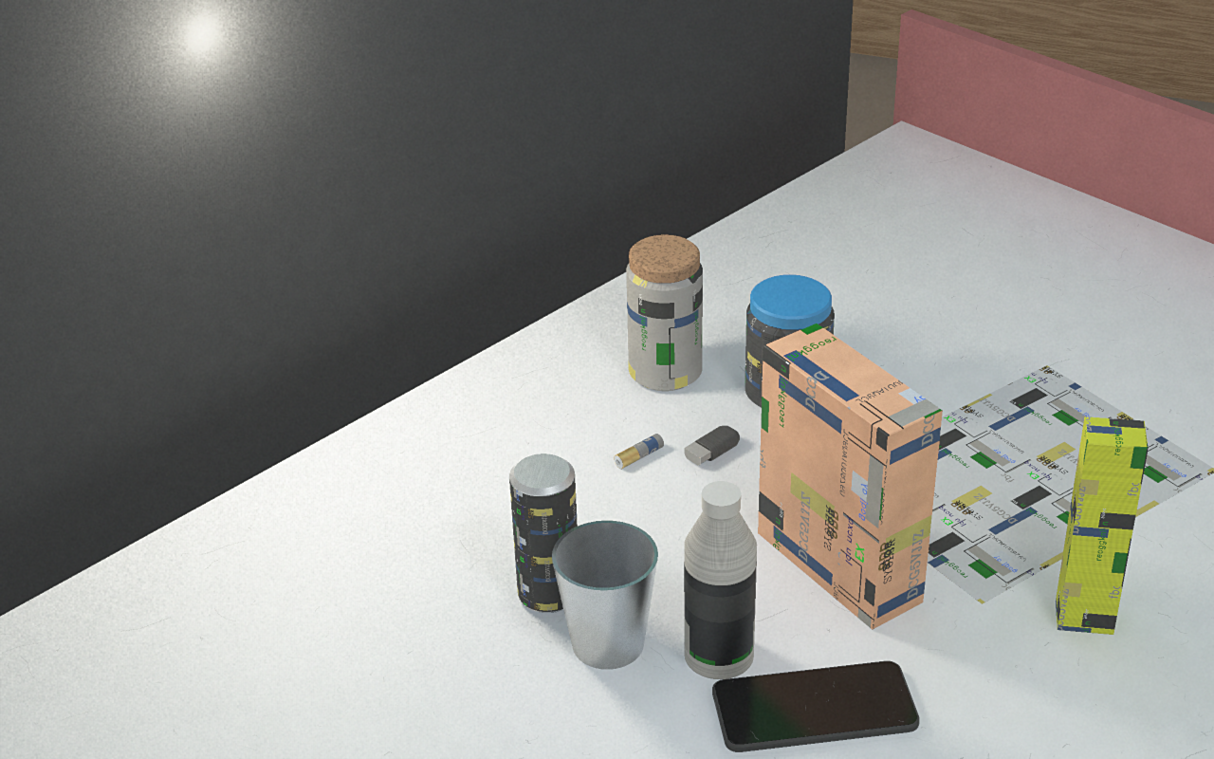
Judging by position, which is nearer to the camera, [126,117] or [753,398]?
[126,117]

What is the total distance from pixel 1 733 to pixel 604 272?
91.0 centimetres

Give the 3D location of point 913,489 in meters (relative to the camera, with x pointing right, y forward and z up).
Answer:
(0.242, 1.428, -0.086)

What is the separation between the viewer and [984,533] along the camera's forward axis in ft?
5.202

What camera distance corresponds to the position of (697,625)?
4.673 ft

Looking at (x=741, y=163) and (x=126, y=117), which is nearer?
(x=126, y=117)

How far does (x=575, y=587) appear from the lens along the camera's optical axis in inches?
55.27

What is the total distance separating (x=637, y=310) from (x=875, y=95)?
103.50 inches

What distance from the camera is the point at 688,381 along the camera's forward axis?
1766 millimetres

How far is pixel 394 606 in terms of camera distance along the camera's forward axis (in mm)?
1529

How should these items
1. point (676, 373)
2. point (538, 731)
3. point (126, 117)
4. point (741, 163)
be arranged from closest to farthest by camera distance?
1. point (538, 731)
2. point (126, 117)
3. point (676, 373)
4. point (741, 163)

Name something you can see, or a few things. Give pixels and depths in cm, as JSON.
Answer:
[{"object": "cup", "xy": [608, 612], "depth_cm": 141.3}, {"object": "battery", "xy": [638, 451], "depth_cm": 167.5}]

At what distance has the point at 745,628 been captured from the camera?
1428 millimetres

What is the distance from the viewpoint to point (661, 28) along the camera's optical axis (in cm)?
198.5

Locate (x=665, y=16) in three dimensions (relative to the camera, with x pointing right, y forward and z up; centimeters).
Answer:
(6.4, 198.2, 39.7)

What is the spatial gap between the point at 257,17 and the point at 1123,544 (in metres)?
0.859

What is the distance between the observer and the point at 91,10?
4.837 ft

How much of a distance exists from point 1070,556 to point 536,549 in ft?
1.399
